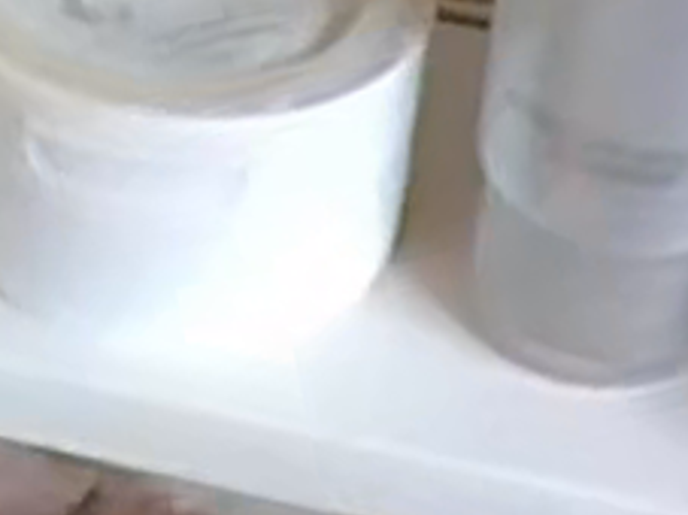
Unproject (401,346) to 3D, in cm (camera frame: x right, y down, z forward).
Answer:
(0.8, 1.2, 28.8)

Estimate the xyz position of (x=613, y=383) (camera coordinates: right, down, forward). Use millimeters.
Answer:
(36, 17, 288)

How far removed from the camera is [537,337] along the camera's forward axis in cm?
28.8

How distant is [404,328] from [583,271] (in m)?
0.03

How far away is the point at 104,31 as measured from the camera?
27.6cm

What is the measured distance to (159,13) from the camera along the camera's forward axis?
28.2 cm

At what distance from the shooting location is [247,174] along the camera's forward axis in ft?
0.88

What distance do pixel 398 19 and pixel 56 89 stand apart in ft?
0.15

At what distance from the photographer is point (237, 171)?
0.881 ft

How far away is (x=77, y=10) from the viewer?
27.9 cm

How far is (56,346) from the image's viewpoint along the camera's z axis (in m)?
0.29

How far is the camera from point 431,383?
0.29 metres

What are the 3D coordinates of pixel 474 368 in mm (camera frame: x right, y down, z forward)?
(18, 15, 288)

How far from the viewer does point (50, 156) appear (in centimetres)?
26.9
